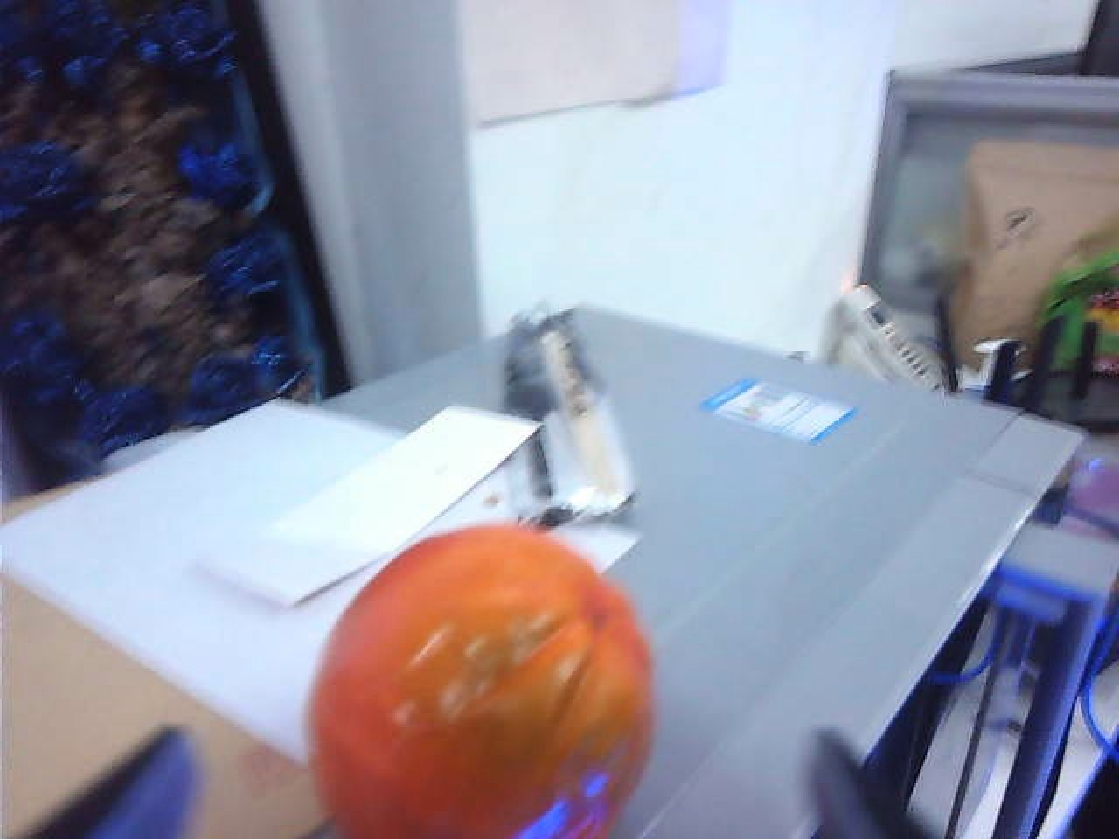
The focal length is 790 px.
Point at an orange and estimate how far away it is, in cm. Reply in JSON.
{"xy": [483, 684], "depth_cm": 14.5}
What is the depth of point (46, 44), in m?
0.463
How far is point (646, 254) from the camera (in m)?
0.727
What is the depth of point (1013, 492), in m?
0.331
